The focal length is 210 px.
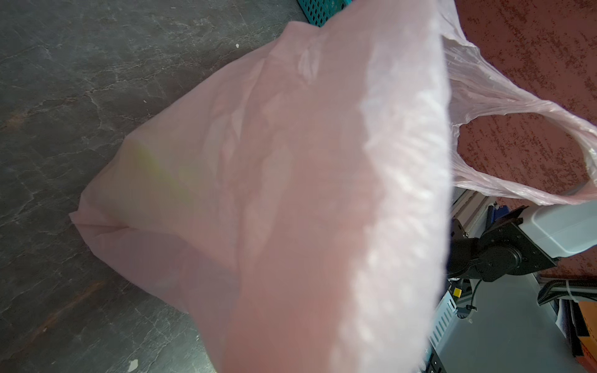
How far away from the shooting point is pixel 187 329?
21.4cm

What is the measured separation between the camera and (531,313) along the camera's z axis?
0.485 metres

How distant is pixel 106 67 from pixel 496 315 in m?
0.768

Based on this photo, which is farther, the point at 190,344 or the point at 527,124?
the point at 527,124

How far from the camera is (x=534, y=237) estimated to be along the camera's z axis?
0.818 ft

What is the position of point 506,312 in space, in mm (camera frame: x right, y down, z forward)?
(450, 255, 448)

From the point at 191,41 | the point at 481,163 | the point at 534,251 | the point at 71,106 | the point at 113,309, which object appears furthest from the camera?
the point at 481,163

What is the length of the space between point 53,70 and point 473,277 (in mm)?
584

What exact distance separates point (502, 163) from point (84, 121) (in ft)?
2.659

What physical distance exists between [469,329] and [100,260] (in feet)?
1.864

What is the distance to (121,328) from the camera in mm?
193

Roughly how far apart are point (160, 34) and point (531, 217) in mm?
527

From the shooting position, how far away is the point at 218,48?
0.327 m

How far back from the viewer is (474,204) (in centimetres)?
51.8

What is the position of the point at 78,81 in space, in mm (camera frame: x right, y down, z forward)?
(-244, -108, 234)

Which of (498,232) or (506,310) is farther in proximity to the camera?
(506,310)

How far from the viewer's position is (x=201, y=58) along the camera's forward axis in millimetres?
309

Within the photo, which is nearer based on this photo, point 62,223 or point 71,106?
point 62,223

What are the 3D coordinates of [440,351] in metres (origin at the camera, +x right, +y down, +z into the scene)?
(0.233, 0.253, 0.339)

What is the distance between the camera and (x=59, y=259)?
0.189 metres

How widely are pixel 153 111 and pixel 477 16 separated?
68.6 cm

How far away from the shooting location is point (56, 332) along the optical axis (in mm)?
176

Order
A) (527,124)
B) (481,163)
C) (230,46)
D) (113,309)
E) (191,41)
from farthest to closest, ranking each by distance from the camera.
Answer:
(481,163)
(527,124)
(230,46)
(191,41)
(113,309)
